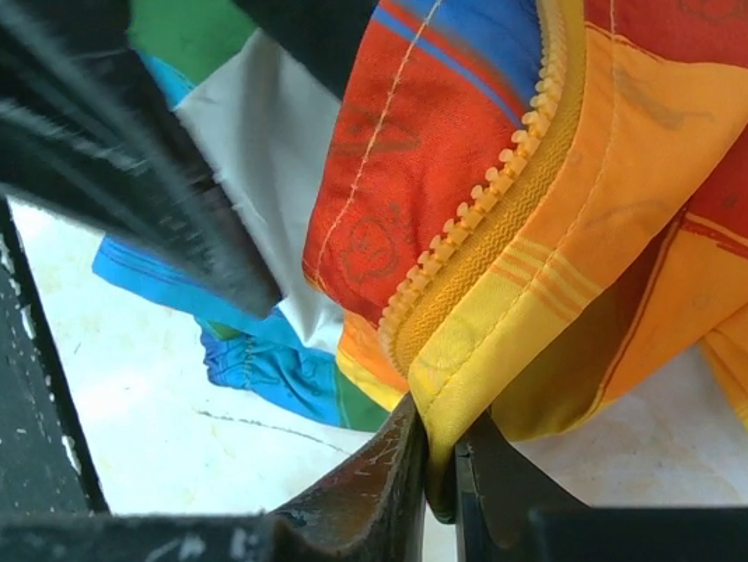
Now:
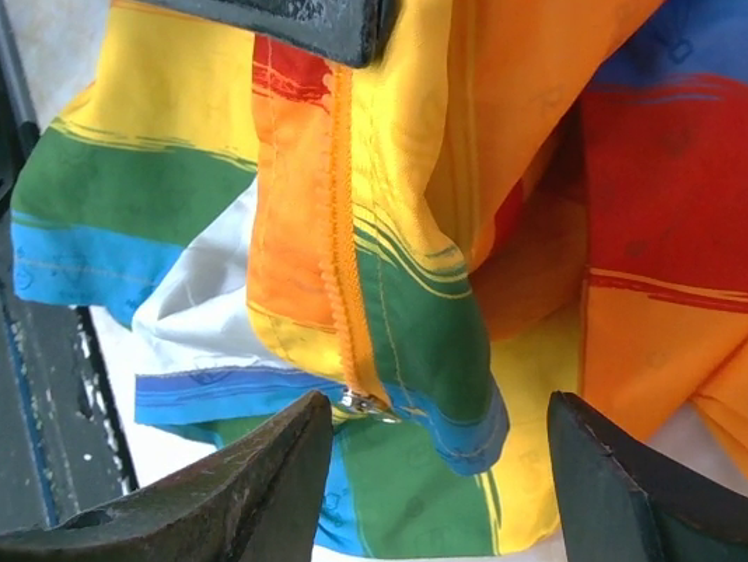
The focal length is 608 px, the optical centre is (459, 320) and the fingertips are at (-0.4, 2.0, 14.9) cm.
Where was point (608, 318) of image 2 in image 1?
[680, 258]
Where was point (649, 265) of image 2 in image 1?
[730, 217]
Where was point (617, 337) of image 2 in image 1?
[680, 275]
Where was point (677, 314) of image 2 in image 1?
[732, 262]
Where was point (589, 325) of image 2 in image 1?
[664, 262]
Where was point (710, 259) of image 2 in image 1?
out of view
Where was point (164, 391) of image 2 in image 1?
[144, 256]
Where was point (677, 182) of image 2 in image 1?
out of view
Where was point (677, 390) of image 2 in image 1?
[703, 325]
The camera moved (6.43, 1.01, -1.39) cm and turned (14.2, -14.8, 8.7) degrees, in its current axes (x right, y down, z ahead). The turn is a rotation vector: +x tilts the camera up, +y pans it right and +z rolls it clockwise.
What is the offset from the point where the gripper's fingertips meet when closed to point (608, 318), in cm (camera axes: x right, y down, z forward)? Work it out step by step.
Match in image 1: (680, 258)
Lens distortion: small
Without the rotation = (680, 258) rotated by (-14.2, 14.8, -8.7) degrees = (878, 361)
Disparity in x = 878 − 608 = 270 px
Pixels from centre = 878 − 459 = 419 px
Depth = (focal length × move right − pixels from centre × move ahead) ÷ disparity = (608 × 6.43 − 419 × (-1.39)) ÷ 270 = (3909.44 − (-582.41)) ÷ 270 = 4491.85 ÷ 270 = 16.6 cm
Right of the camera = (x − centre x) × depth ÷ focal length = (608 − 459) × 16.6 ÷ 608 = 4.1 cm
Down from the camera = (y − centre y) × depth ÷ focal length = (318 − 320) × 16.6 ÷ 608 = -0.1 cm
Offset = (right, down, depth) − fingertips = (4.1, -0.1, 16.6) − (-0.4, 2.0, 14.9) = (4.5, -2.1, 1.7) cm
Between the fingers? no
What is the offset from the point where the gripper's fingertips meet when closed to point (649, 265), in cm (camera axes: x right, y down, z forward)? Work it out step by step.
Match in image 1: (730, 217)
Lens distortion: small
Without the rotation = (730, 217) rotated by (-14.2, 14.8, -8.7) degrees = (928, 306)
Disparity in x = 928 − 649 = 279 px
Pixels from centre = 928 − 459 = 469 px
Depth = (focal length × move right − pixels from centre × move ahead) ÷ disparity = (608 × 6.43 − 469 × (-1.39)) ÷ 279 = (3909.44 − (-651.91)) ÷ 279 = 4561.35 ÷ 279 = 16.3 cm
Right of the camera = (x − centre x) × depth ÷ focal length = (649 − 459) × 16.3 ÷ 608 = 5.1 cm
Down from the camera = (y − centre y) × depth ÷ focal length = (265 − 320) × 16.3 ÷ 608 = -1.5 cm
Offset = (right, down, depth) − fingertips = (5.1, -1.5, 16.3) − (-0.4, 2.0, 14.9) = (5.5, -3.5, 1.4) cm
Between the fingers? no
